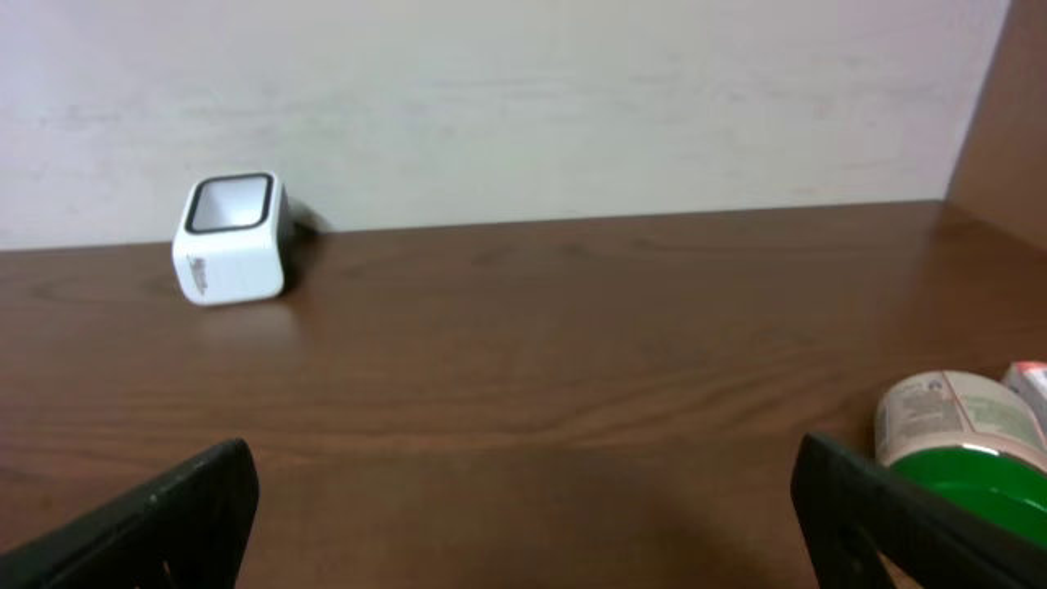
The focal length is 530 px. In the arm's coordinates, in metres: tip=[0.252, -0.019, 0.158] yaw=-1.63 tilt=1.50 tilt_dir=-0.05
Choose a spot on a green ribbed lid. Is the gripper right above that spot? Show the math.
Green ribbed lid: pixel (990, 483)
Where the gripper would land: below the picture
Gap right in the picture ≈ 0.191 m
Gap up in the picture ≈ 0.091 m
Picture right, in the arm's axes = (cos(yaw), sin(yaw)) = (cos(-1.63), sin(-1.63)) = (-0.059, -0.998)
Picture up, in the arm's axes = (-sin(yaw), cos(yaw)) = (0.998, -0.059)
Move = gap right * picture right + gap up * picture up = 0.191 * (-0.059, -0.998) + 0.091 * (0.998, -0.059) = (0.080, -0.196) m
Target = tip + move = (0.252, -0.019) + (0.080, -0.196) = (0.332, -0.215) m
Length of the move = sqrt(0.080^2 + (-0.196)^2) = 0.212 m
Lined up (within 0.02 m)? 0.212 >= 0.02, so no
